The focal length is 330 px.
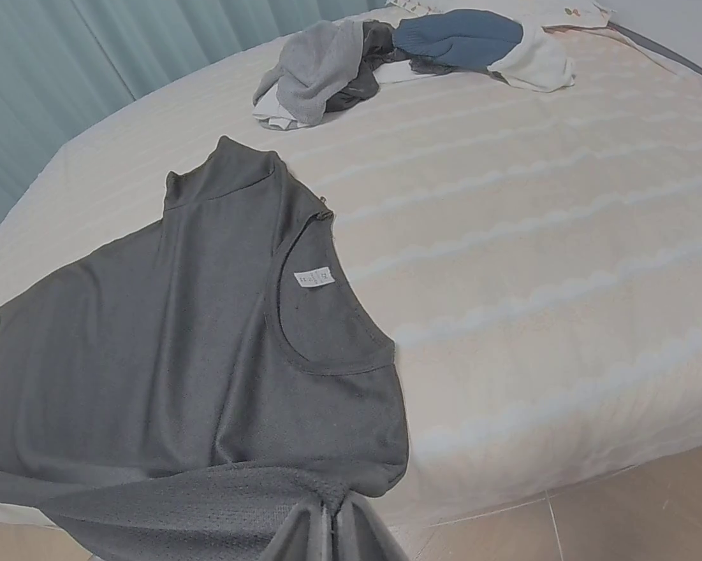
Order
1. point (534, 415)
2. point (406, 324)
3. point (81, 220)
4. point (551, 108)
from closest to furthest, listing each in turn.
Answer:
point (534, 415) < point (406, 324) < point (551, 108) < point (81, 220)

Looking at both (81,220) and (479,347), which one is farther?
(81,220)

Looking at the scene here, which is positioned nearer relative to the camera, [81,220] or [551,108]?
[551,108]

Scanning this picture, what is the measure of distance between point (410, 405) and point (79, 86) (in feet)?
6.634

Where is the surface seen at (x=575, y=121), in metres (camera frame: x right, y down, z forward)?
(0.298, -0.218, 0.380)

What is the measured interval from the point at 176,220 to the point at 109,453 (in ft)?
0.974

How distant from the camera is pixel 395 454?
191 millimetres

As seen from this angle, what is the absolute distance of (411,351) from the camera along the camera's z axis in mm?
233

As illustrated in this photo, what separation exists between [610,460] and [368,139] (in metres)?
0.441

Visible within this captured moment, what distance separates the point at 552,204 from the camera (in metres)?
0.297

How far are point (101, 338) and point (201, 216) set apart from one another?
0.621ft

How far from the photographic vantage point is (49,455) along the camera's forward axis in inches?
8.23

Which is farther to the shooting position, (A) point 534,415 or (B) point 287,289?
(B) point 287,289

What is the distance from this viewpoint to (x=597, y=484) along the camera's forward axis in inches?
17.61

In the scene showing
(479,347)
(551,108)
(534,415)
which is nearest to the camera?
(534,415)

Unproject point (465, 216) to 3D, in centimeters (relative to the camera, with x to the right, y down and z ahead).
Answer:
(10.8, -6.2, 30.9)

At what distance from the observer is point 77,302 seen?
1.168 ft

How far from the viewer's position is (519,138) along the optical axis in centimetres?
37.5

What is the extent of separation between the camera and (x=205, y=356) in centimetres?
26.0

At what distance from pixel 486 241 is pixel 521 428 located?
0.159m

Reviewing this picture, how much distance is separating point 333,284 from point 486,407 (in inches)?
6.12

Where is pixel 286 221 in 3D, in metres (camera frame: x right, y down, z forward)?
(-0.068, -0.064, 0.351)

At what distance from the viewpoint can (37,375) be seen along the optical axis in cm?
29.3
